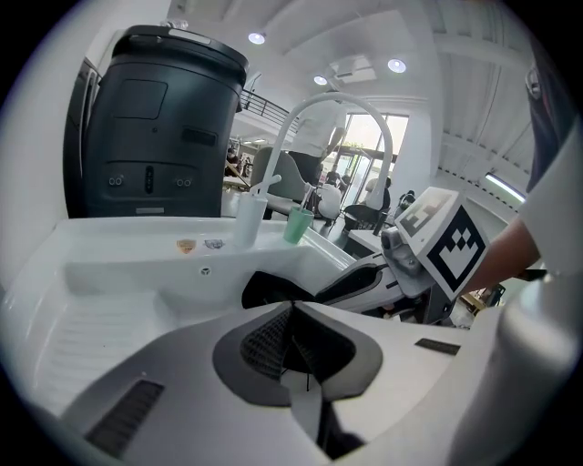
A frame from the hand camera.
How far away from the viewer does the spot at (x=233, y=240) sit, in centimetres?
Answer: 29.0 cm.
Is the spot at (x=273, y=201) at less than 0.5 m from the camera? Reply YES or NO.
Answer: NO.
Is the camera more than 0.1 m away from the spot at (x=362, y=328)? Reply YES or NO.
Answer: NO.
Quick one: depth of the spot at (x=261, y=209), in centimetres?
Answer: 27.1 cm.
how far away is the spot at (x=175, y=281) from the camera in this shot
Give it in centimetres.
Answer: 19.9 cm.
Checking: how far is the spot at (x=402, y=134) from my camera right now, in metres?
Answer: 3.400 m.
